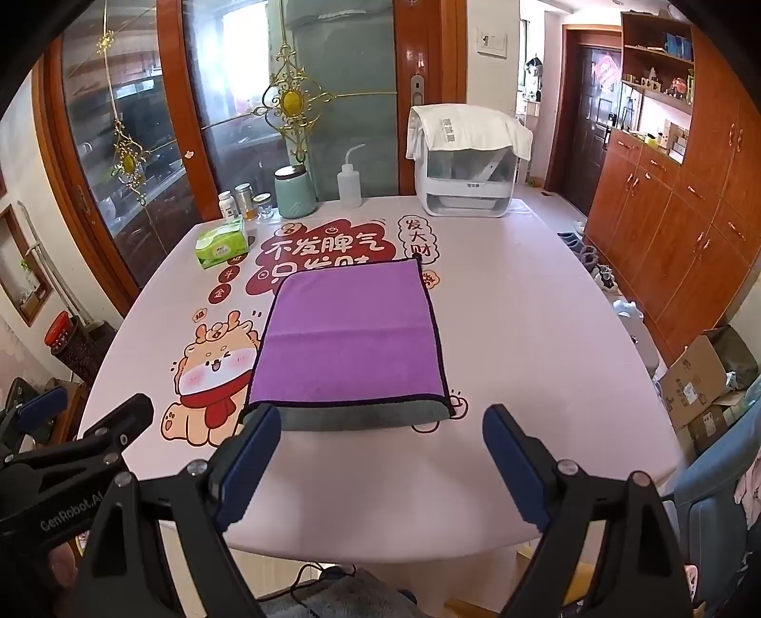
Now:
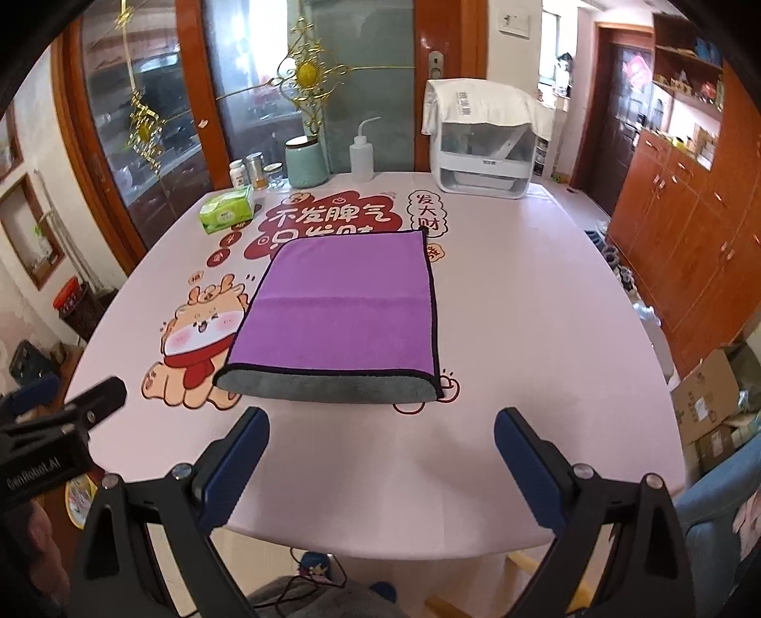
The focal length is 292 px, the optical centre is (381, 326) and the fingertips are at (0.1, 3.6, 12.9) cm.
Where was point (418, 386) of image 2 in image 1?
[433, 407]
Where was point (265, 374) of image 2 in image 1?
[289, 409]
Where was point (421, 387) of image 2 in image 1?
[436, 408]
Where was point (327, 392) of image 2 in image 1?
[351, 421]
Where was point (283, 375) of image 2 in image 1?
[307, 409]
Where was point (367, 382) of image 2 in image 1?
[387, 409]
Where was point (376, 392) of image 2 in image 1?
[396, 417]
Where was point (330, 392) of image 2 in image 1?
[353, 421]
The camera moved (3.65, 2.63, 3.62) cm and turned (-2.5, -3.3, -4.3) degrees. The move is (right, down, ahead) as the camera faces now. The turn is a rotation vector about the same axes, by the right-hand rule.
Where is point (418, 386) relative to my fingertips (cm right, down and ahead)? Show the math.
Match in image 1: (433, 407)
Lens distortion: small
Without the rotation = (433, 407) rotated by (2.5, 3.3, 4.3) degrees = (444, 399)
Parallax in x = 444 - 418 = 26 px
Pixels from centre = 444 - 381 = 63 px
Depth = (focal length * move right - pixels from centre * move ahead) / parallax = (292 * 3.65 - 63 * 3.62) / 26 = (1065.8 - 228.06) / 26 = 837.74 / 26 = 32.2 cm
Right of the camera = (x - centre x) * depth / focal length = (418 - 381) * 32.2 / 292 = 4.1 cm
Down from the camera = (y - centre y) * depth / focal length = (386 - 326) * 32.2 / 292 = 6.6 cm
Offset = (right, down, depth) - fingertips = (4.1, 6.6, 32.2) - (0.1, 3.6, 12.9) = (4.0, 3.0, 19.3) cm
Between the fingers? no
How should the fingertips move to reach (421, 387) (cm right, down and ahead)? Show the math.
Match in image 1: (436, 408)
Lens distortion: small
Without the rotation = (436, 408) rotated by (2.5, 3.3, 4.3) degrees = (447, 400)
Parallax in x = 447 - 421 = 26 px
Pixels from centre = 447 - 381 = 66 px
Depth = (focal length * move right - pixels from centre * move ahead) / parallax = (292 * 3.65 - 66 * 3.62) / 26 = (1065.8 - 238.92) / 26 = 826.88 / 26 = 31.8 cm
Right of the camera ~ 4.5 cm
Down from the camera ~ 6.8 cm
Offset = (right, down, depth) - fingertips = (4.5, 6.8, 31.8) - (0.1, 3.6, 12.9) = (4.4, 3.2, 18.9) cm
Between the fingers? no
